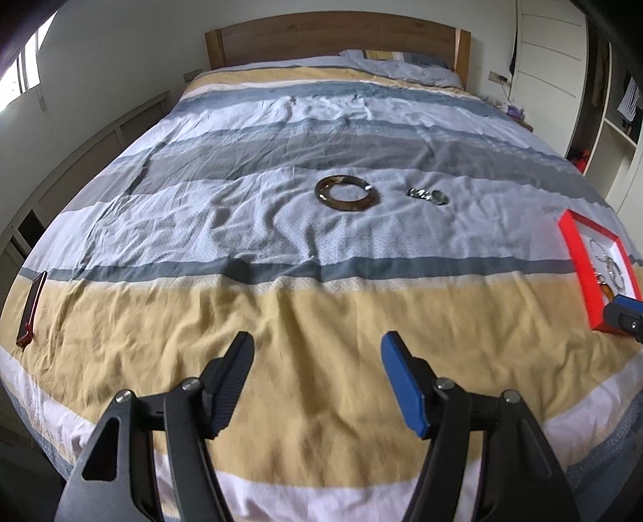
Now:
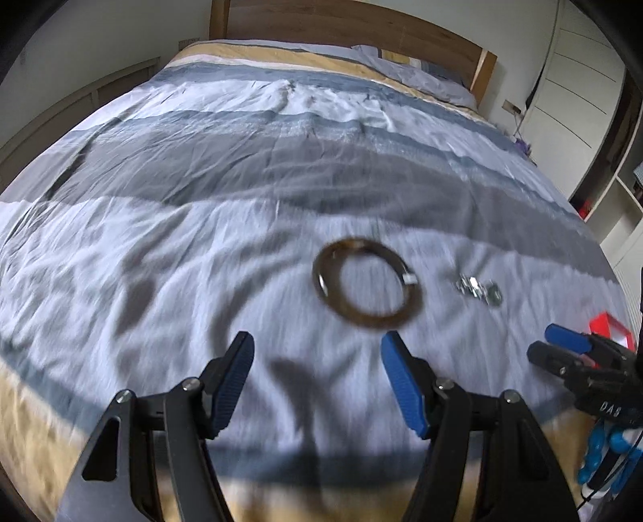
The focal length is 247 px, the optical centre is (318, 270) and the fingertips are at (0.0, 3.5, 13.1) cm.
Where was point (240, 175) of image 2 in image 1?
[269, 160]
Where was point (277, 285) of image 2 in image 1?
[297, 198]
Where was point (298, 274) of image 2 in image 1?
[307, 194]
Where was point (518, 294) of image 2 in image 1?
[465, 199]
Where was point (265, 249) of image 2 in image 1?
[289, 187]
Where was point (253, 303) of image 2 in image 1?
[285, 206]
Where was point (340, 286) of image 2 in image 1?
[330, 195]
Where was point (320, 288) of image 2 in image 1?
[319, 197]
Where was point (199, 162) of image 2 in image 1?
[242, 157]
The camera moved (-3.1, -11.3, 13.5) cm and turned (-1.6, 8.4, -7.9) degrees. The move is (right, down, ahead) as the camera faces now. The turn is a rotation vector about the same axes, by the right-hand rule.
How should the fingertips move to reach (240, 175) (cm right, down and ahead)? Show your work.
Match in image 1: (269, 160)
Lens distortion: too large to triangulate
Estimated depth: about 22.4 cm
Right of the camera: about -7.8 cm
Down from the camera: about -9.4 cm
From the fingertips = (right, down, depth) - fingertips = (-7.8, -9.4, 22.4) - (0.0, 3.5, 13.1) = (-7.8, -12.9, 9.3) cm
Between the fingers? no
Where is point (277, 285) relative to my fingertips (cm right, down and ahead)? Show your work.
Match in image 1: (297, 198)
Lens distortion: small
With the camera's turn undone = (297, 198) rotated by (1.6, -8.4, 7.9) degrees = (271, 184)
Shift in y = 184 - 285 = -101 px
Pixels from centre = 184 - 270 = -86 px
Depth = (focal length * move down - pixels from centre * move ahead) / shift = (247 * (-11.3) - (-86) * 13.5) / (-101) = (-2791.1 - (-1161)) / (-101) = -1630.1 / (-101) = 16.1 cm
Right of the camera = (x - centre x) * depth / focal length = (277 - 318) * 16.1 / 247 = -2.7 cm
Down from the camera = (y - centre y) * depth / focal length = (285 - 270) * 16.1 / 247 = 1.0 cm
From the fingertips = (right, down, depth) - fingertips = (-2.7, 1.0, 16.1) - (0.0, 3.5, 13.1) = (-2.7, -2.5, 3.0) cm
Between the fingers? no
